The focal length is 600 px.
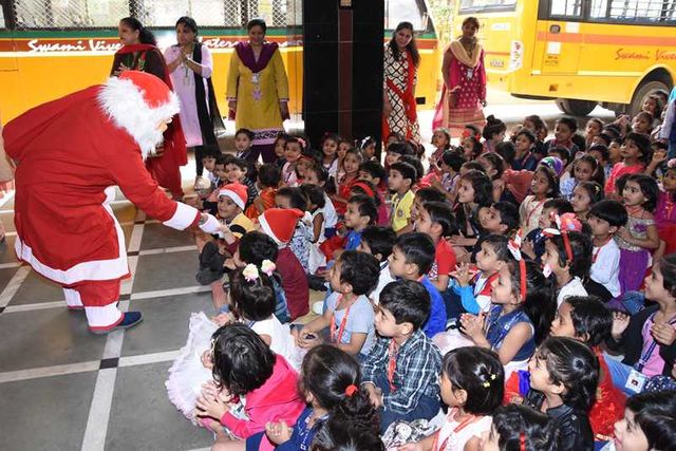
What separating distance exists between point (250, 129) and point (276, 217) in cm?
284

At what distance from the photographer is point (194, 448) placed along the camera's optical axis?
259 centimetres

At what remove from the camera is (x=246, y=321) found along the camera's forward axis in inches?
108

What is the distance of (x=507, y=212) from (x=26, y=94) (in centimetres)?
562

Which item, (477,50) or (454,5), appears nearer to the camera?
(477,50)

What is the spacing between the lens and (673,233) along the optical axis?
3.93 meters

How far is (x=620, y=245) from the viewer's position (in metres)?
3.77

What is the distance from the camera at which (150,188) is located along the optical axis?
320 cm

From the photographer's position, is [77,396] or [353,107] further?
[353,107]

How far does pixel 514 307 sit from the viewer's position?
8.87 ft

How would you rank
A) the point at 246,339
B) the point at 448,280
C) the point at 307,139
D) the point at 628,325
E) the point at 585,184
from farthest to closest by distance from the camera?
the point at 307,139
the point at 585,184
the point at 448,280
the point at 628,325
the point at 246,339

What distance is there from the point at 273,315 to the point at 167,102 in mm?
1335

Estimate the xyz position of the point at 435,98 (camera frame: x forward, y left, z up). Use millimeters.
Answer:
(9000, -1463, 1898)

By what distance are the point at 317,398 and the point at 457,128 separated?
5.43 metres

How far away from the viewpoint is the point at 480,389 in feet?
6.50

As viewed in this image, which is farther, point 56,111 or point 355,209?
point 355,209

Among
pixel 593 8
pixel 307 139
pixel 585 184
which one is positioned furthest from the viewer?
pixel 593 8

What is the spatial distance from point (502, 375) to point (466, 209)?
8.26 feet

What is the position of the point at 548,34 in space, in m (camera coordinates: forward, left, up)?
(8.40, -2.94, 2.67)

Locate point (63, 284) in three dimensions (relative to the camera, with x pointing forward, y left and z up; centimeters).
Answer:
(335, 153, -33)

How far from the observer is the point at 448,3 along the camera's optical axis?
10953 mm

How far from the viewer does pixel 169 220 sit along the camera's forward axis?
132 inches

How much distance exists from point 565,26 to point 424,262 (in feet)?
22.4
